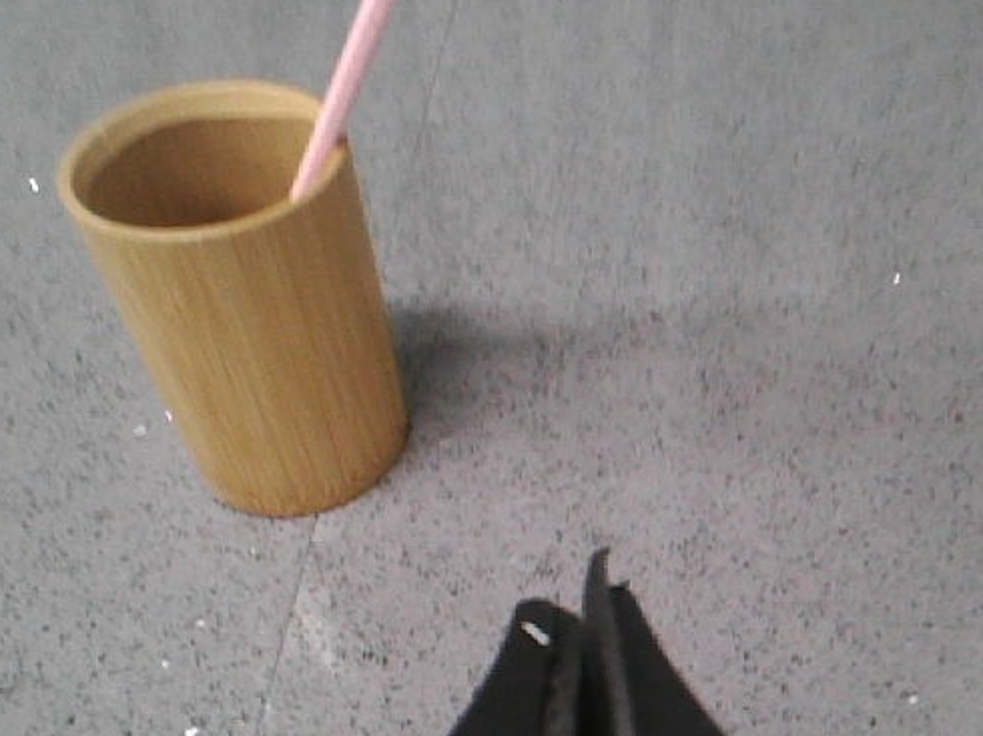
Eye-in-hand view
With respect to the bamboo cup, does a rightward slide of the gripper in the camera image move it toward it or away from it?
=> away from it
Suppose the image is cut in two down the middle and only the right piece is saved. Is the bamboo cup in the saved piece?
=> no
